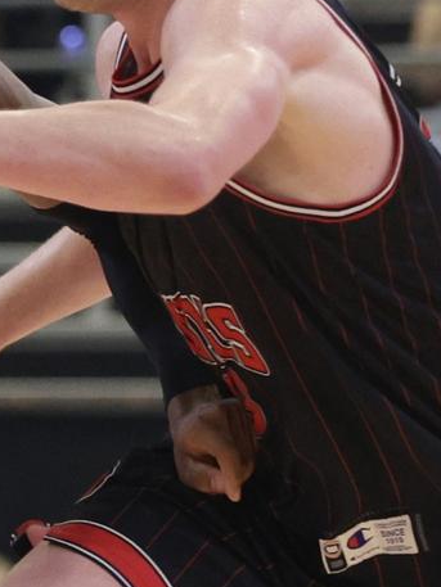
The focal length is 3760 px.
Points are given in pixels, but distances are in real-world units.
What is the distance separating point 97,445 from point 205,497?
16.0 ft

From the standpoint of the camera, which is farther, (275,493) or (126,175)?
(275,493)

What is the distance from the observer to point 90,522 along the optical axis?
559cm

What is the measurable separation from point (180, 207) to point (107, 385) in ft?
21.8

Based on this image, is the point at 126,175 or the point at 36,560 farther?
the point at 36,560

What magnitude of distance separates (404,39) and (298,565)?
7830mm

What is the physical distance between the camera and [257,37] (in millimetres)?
4561

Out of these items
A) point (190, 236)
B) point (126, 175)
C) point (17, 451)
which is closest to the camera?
point (126, 175)

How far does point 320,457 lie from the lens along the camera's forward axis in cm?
540

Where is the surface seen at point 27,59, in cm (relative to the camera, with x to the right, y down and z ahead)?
(-57, -69, 1103)

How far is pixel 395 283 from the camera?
17.2 feet

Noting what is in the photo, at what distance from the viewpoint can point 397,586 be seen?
5.52 metres

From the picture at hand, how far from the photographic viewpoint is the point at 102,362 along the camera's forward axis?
1096cm

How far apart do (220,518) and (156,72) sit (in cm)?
87

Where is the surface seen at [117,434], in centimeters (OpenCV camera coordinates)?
(-29, 40, 1058)

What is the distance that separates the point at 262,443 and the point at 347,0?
583cm

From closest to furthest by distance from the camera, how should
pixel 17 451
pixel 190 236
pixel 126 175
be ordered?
pixel 126 175
pixel 190 236
pixel 17 451

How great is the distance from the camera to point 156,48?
526 centimetres

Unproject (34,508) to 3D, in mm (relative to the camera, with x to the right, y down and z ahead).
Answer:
(-523, 602, 10558)

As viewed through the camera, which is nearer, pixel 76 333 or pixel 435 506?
pixel 435 506

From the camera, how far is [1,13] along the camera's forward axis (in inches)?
480

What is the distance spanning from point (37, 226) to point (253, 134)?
284 inches

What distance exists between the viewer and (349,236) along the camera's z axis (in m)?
5.10
